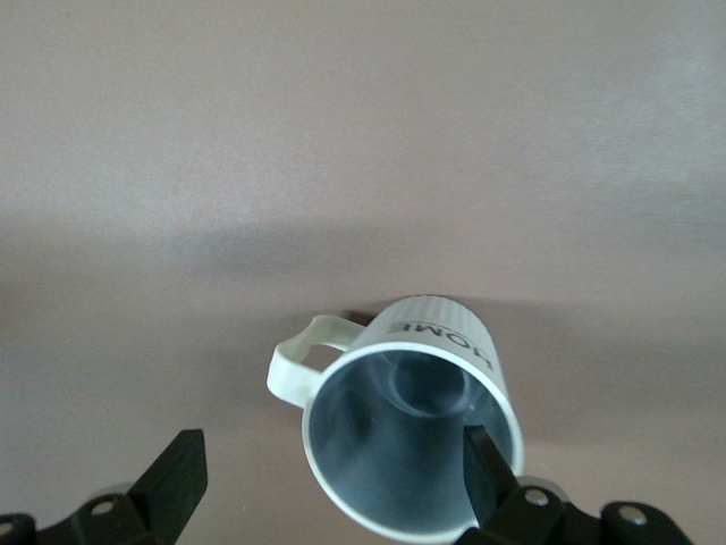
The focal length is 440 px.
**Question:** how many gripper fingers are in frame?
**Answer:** Two gripper fingers are visible.

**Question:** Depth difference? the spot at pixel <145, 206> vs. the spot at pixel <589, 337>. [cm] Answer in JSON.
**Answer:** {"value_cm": 4.7}

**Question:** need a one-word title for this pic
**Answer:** Mug

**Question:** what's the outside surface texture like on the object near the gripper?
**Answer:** It has fine ribs or grooves running along its side.

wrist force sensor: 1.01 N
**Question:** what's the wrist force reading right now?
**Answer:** 1.01 N

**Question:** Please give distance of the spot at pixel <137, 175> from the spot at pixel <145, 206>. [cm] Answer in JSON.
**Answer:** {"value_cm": 2.0}

